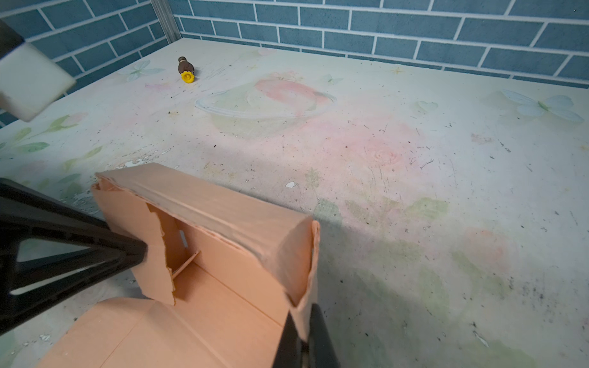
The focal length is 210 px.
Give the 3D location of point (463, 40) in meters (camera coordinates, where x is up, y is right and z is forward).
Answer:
(0.267, 0.336, 0.427)

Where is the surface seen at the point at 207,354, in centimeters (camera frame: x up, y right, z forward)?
(-12.5, -6.7, 16.6)

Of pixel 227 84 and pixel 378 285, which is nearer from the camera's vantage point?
pixel 378 285

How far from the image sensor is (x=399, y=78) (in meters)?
0.450

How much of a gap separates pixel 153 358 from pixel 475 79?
63.6cm

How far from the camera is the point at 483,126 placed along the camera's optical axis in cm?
33.6

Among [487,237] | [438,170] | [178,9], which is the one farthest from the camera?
[178,9]

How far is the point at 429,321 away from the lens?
0.579ft

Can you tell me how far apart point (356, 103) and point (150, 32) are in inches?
26.40

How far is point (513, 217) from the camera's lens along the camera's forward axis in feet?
0.763

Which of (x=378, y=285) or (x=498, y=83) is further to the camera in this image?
(x=498, y=83)

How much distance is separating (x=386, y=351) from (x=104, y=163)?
17.05 inches

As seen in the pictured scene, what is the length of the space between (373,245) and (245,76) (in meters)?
0.449

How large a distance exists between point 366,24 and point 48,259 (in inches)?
23.55

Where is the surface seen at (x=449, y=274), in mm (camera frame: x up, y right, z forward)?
(-81, 149, 200)

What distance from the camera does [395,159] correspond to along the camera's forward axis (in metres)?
0.303

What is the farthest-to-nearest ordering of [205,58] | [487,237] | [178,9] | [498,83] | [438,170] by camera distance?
[178,9] > [205,58] > [498,83] > [438,170] > [487,237]

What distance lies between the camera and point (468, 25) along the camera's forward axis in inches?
16.11

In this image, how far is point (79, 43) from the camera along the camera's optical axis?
0.543 meters

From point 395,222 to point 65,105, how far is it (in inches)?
25.92

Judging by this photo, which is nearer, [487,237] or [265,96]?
[487,237]

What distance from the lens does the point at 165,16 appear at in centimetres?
68.3

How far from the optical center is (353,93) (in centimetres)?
42.5
